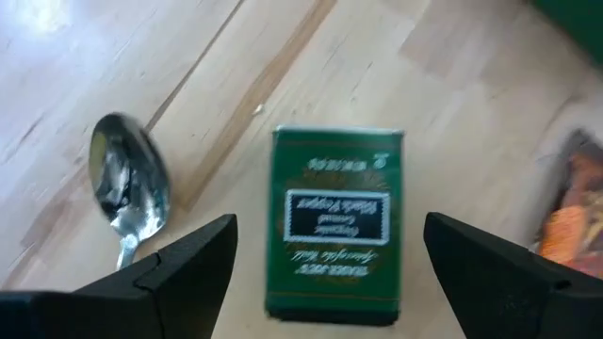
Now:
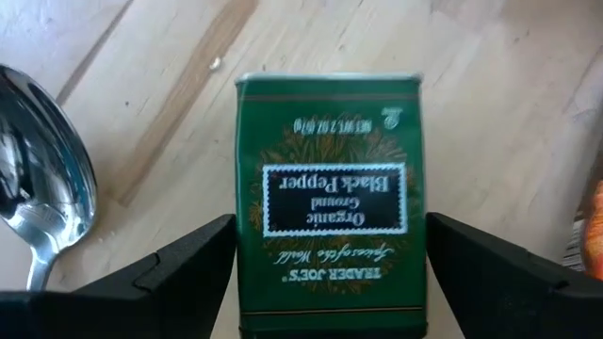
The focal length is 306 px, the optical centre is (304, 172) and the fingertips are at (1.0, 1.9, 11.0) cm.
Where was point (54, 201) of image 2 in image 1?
[142, 206]
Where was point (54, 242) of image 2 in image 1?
[138, 234]
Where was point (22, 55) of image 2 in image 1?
[122, 97]
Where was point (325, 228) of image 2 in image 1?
[329, 237]
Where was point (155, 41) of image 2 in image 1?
[214, 92]
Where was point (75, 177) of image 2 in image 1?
[159, 190]
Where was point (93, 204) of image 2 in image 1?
[167, 208]
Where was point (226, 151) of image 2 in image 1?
[264, 173]
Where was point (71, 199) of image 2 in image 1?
[153, 204]
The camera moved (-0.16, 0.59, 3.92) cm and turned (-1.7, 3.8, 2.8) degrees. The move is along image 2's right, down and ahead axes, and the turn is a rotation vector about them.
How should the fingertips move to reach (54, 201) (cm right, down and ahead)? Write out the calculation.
Same point in image 1: (142, 206)
Lens distortion: small
With the camera's turn undone = (142, 206) rotated by (1.7, -3.8, -2.8) degrees = (117, 207)
Parallax in x = 117 − 54 = 63 px
Pixels from centre = 117 − 304 = -187 px
Depth = (focal length × move right − pixels from centre × move ahead) ÷ parallax = (306 × (-0.16) − (-187) × 3.92) ÷ 63 = (-48.96 − (-733.04)) ÷ 63 = 684.08 ÷ 63 = 10.9 cm
Right of the camera = (x − centre x) × depth ÷ focal length = (54 − 304) × 10.9 ÷ 306 = -8.9 cm
Down from the camera = (y − centre y) × depth ÷ focal length = (201 − 172) × 10.9 ÷ 306 = 1.0 cm
From the fingertips = (right, down, depth) − fingertips = (-8.9, 1.0, 10.9) − (1.0, 1.9, 11.0) = (-9.9, -0.9, -0.1) cm
Between the fingers? no
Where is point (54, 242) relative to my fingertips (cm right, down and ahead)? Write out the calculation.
Same point in image 1: (138, 234)
Lens distortion: small
With the camera's turn undone = (138, 234) rotated by (1.7, -3.8, -2.8) degrees = (115, 236)
Parallax in x = 115 − 54 = 61 px
Pixels from centre = 115 − 304 = -189 px
Depth = (focal length × move right − pixels from centre × move ahead) ÷ parallax = (306 × (-0.16) − (-189) × 3.92) ÷ 61 = (-48.96 − (-740.88)) ÷ 61 = 691.92 ÷ 61 = 11.3 cm
Right of the camera ≈ -9.4 cm
Down from the camera ≈ 2.6 cm
From the fingertips = (right, down, depth) − fingertips = (-9.4, 2.6, 11.3) − (1.0, 1.9, 11.0) = (-10.4, 0.7, 0.3) cm
Between the fingers? no
